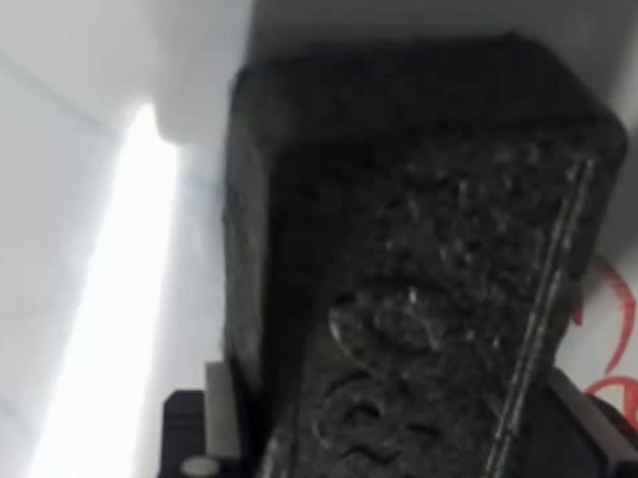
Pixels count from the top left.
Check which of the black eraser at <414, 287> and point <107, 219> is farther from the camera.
Point <107, 219>
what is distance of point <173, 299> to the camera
16.9cm
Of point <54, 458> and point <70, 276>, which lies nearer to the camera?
Point <70, 276>
